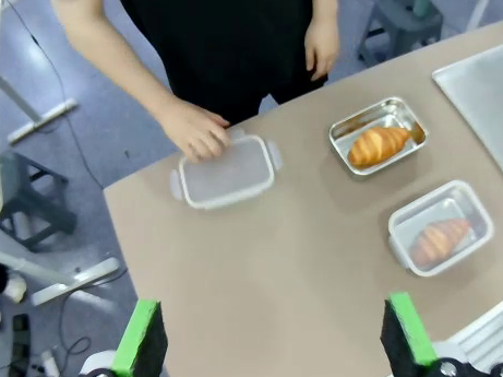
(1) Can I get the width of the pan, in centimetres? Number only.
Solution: 12.7
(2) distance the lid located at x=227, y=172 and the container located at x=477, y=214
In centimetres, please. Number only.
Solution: 50.2
